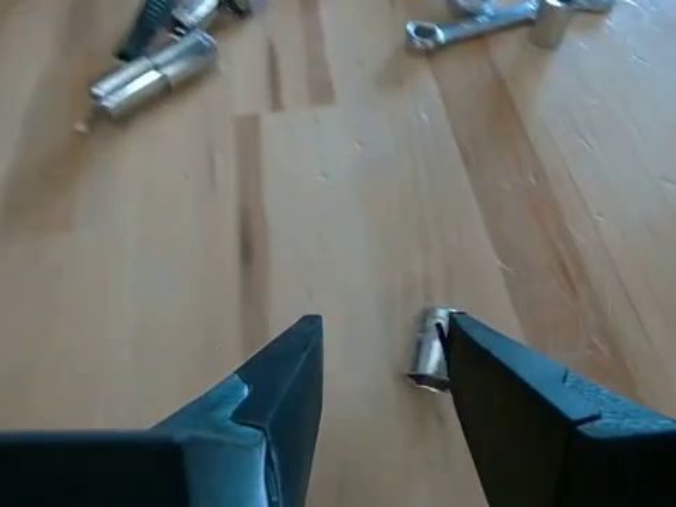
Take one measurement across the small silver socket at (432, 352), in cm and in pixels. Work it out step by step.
Actual size ~ 2.6 cm
Edges: (426, 388), (440, 308)
Size in pixels = sqrt((440 - 426)**2 + (388 - 308)**2) = 81 px
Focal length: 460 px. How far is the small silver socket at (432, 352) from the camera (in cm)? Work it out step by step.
Distance = focal length * actual size / size in pixels = 460 * 2.6 / 81 = 14.8 cm
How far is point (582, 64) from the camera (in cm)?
20.4
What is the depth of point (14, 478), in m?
0.035
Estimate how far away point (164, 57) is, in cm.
19.5
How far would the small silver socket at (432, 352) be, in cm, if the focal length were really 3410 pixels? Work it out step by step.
Distance = focal length * actual size / size in pixels = 3410 * 2.6 / 81 = 109.5 cm
